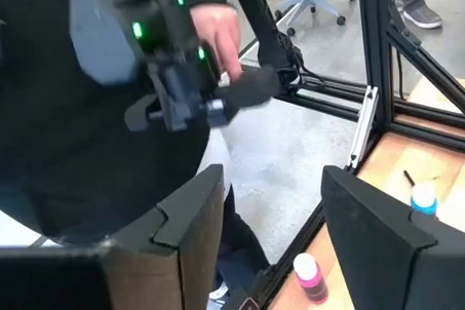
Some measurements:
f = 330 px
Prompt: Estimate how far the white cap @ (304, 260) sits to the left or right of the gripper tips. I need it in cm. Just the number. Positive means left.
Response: -6.5

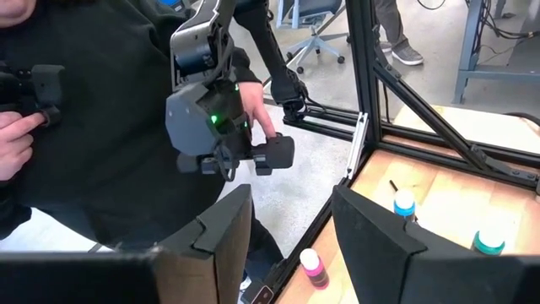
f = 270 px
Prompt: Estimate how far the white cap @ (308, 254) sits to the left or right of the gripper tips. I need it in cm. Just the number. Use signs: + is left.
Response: -5.2

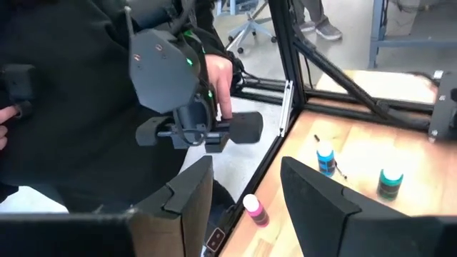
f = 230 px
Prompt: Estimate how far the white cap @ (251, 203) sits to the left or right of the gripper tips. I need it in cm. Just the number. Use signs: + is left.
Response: -3.6

